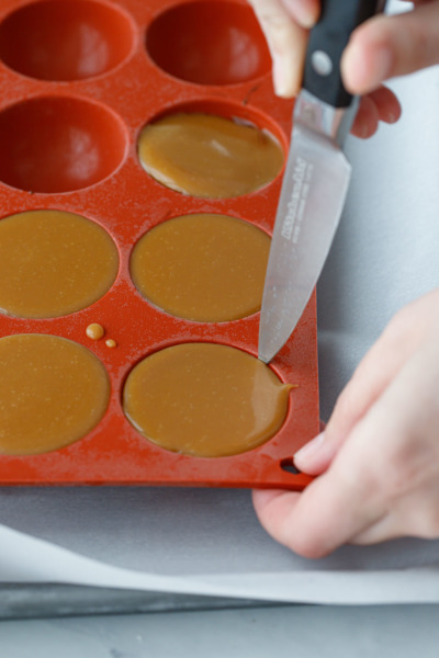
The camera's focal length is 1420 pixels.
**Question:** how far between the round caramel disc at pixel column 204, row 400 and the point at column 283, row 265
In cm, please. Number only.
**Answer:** 6.0

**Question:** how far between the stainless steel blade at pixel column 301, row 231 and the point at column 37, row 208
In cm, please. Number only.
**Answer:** 14.0

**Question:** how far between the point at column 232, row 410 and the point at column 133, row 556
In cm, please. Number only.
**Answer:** 6.6

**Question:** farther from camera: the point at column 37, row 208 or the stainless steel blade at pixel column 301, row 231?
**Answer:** point at column 37, row 208

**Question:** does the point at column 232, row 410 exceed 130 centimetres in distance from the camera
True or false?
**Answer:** False

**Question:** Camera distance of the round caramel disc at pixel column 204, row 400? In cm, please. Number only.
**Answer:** 53.8

